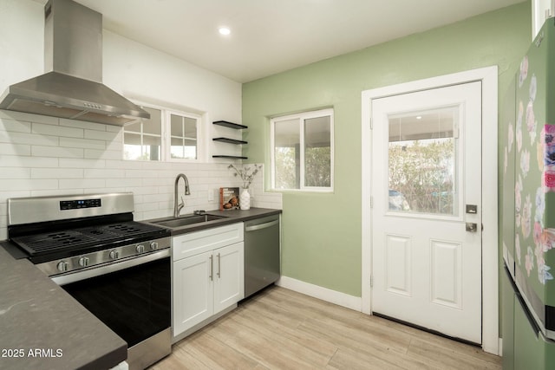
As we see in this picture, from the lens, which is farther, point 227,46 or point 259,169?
point 259,169

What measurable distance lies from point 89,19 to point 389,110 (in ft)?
8.27

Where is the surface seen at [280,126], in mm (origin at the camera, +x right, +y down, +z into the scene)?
(39, -753, 3324)

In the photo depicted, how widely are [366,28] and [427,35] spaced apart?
0.54m

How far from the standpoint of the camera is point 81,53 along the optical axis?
1878 millimetres

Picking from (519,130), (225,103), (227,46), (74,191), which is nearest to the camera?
(519,130)

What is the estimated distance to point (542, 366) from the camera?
0.79 metres

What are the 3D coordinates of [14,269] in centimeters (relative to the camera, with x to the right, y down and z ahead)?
(-113, 36, 112)

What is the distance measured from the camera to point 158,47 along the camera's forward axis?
8.18 feet

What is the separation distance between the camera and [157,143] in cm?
266

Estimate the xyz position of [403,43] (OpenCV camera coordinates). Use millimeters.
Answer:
(1135, -1271, 2340)

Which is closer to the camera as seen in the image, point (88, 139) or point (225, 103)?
point (88, 139)

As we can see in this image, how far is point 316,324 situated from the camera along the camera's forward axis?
236cm

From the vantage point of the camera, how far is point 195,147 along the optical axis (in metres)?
3.03

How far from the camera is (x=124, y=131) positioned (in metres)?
2.35

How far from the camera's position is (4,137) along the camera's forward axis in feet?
5.59

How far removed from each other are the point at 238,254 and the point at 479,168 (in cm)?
220

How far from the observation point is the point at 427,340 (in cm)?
212

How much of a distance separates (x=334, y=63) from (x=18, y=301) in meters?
2.89

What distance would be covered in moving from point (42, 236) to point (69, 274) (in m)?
0.47

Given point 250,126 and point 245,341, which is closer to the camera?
point 245,341

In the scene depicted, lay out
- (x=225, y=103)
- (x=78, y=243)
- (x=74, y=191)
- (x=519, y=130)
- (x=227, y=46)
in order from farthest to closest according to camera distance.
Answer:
(x=225, y=103) > (x=227, y=46) > (x=74, y=191) > (x=78, y=243) > (x=519, y=130)

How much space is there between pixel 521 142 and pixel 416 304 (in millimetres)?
1788
